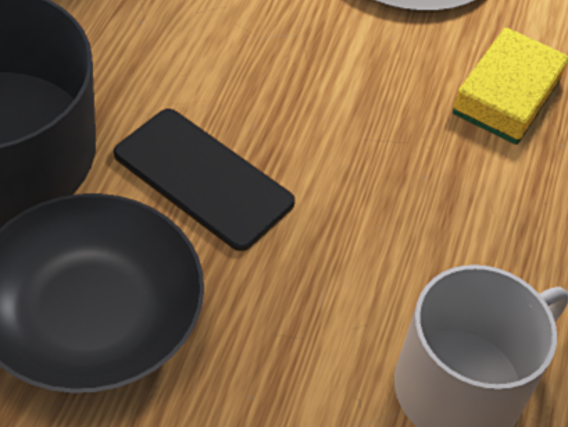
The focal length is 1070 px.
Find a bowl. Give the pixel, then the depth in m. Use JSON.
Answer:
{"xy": [85, 292], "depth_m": 0.773}

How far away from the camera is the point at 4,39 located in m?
0.866

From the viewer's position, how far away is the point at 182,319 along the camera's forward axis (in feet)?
2.456

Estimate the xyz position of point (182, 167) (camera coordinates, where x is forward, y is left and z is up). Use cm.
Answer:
(84.4, 8.0, 3.6)

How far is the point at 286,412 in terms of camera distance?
734 millimetres

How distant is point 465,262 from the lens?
0.822 metres

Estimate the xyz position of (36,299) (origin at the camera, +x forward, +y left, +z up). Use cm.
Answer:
(76.6, 17.7, -6.2)

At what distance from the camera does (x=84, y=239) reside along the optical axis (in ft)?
2.606

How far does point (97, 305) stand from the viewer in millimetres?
767

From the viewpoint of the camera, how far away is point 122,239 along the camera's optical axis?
79.5 cm

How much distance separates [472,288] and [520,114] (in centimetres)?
20.4

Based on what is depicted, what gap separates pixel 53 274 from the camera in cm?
78.0

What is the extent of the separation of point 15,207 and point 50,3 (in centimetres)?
16.2
